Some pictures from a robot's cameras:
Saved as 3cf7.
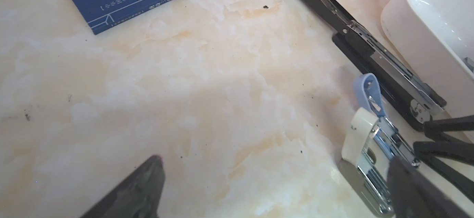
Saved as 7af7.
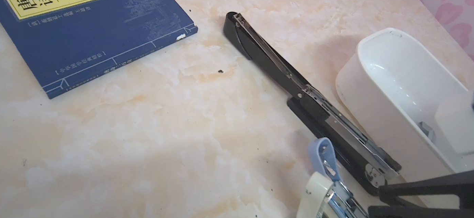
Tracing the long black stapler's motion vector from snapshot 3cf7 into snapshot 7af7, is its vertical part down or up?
Down
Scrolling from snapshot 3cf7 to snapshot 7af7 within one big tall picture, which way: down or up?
Up
